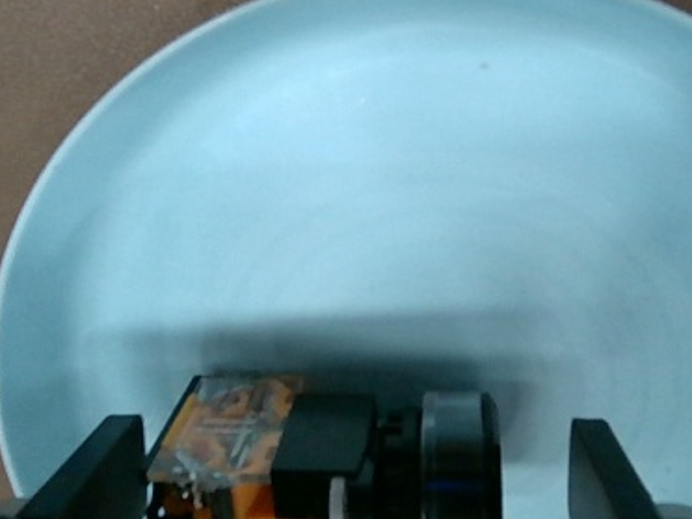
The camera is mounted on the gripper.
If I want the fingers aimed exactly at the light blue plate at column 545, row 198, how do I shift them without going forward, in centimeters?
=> right 3.8 centimeters; up 6.2 centimeters
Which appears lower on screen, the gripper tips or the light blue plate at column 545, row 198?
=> the gripper tips
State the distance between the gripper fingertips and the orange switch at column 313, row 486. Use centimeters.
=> 3.7 centimeters
